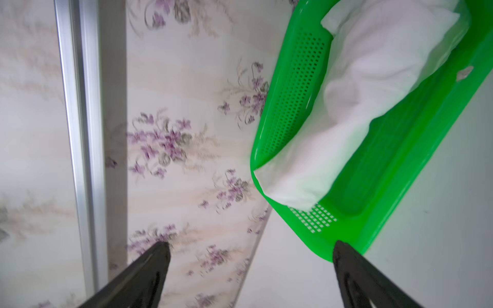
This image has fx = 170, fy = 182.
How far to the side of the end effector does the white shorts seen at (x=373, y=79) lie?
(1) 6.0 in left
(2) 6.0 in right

2

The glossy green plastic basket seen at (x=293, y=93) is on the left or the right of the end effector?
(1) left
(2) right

2

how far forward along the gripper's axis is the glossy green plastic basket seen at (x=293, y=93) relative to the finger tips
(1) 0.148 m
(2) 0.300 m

2

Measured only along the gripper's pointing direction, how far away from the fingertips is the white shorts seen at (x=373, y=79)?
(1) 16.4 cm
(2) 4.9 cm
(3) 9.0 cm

1

